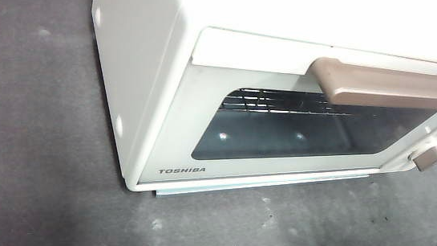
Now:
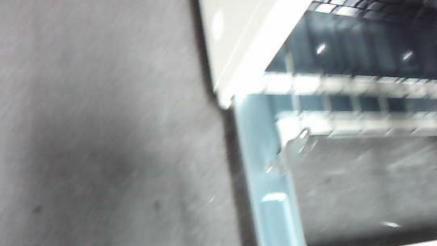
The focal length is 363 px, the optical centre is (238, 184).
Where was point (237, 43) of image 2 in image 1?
[134, 141]
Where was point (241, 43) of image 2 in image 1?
[136, 142]
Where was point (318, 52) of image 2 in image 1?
[218, 136]
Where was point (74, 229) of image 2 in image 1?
out of view
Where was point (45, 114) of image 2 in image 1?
out of view
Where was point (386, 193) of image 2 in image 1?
out of view
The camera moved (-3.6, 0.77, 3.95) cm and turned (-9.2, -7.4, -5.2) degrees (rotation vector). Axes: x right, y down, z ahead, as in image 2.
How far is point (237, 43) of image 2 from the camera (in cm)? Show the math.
In image 1: (134, 141)
Lens distortion: small
With the camera's turn undone = (134, 141) rotated by (9.2, 7.4, 5.2) degrees = (188, 75)
Shift in x = 188 - 237 = -49 px
Pixels from centre = 188 - 238 = -50 px
Depth = (focal length × move right - pixels from centre × move ahead) / shift = (363 × (-3.6) - (-50) × 3.95) / (-49) = (-1306.8 - (-197.5)) / (-49) = -1109.3 / (-49) = 22.6 cm
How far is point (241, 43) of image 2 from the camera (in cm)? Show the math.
In image 1: (136, 142)
Lens distortion: small
With the camera's turn undone = (136, 142) rotated by (9.2, 7.4, 5.2) degrees = (189, 76)
Shift in x = 189 - 241 = -52 px
Pixels from centre = 189 - 238 = -49 px
Depth = (focal length × move right - pixels from centre × move ahead) / shift = (363 × (-3.6) - (-49) × 3.95) / (-52) = (-1306.8 - (-193.55)) / (-52) = -1113.25 / (-52) = 21.4 cm
